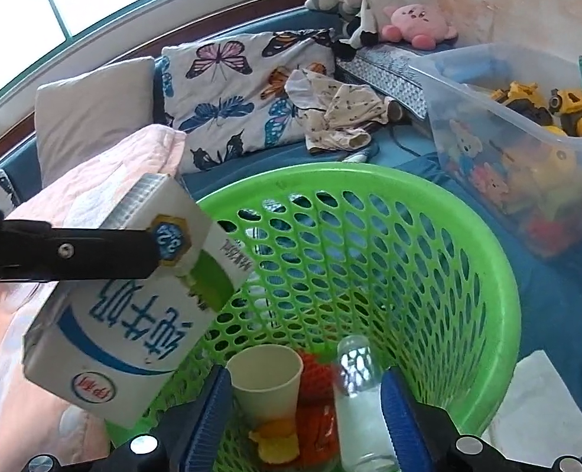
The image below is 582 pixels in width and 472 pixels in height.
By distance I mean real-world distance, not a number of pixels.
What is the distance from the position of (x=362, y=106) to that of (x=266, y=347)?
0.80 metres

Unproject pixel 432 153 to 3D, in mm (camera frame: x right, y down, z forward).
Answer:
(331, -204, 805)

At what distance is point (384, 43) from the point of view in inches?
38.92

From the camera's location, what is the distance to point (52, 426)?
7.40 inches

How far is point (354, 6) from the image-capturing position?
104.3cm

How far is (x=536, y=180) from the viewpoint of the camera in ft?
1.48

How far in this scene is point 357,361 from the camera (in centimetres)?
36.7

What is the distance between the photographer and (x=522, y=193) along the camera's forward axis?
0.49 meters

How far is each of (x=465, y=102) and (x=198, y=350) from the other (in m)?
0.55

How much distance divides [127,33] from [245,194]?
184.2 centimetres

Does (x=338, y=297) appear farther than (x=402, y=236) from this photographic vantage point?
Yes

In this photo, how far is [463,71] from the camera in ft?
2.20

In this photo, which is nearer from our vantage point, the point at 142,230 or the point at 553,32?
the point at 142,230

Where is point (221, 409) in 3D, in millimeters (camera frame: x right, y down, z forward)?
(-21, 52, 100)

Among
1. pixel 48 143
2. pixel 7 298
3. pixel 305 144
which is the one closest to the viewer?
pixel 7 298

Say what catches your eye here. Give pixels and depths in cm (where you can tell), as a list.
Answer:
- clear bottle [362,409]
- paper cup [266,381]: 33.3 cm

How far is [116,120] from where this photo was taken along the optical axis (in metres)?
1.11

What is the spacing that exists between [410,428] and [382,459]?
236 mm
